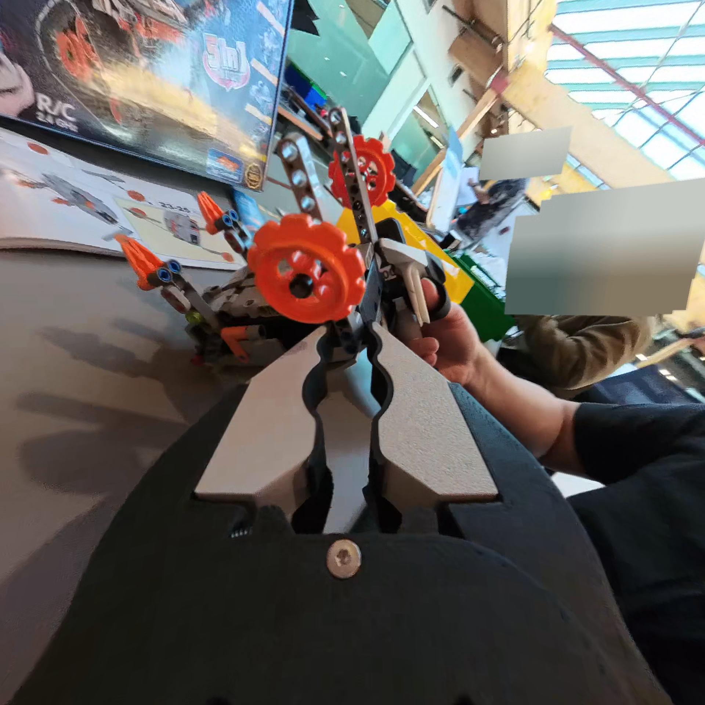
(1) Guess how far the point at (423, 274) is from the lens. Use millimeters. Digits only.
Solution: 244
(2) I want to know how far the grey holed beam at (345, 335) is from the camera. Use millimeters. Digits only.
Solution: 141
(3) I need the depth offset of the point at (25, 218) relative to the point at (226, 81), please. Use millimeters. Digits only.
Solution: -140
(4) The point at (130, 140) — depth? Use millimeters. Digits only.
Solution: 271
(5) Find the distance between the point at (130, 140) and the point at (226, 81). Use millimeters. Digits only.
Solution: 128
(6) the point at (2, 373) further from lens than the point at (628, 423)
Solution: no
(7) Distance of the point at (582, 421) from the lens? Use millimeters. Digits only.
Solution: 370
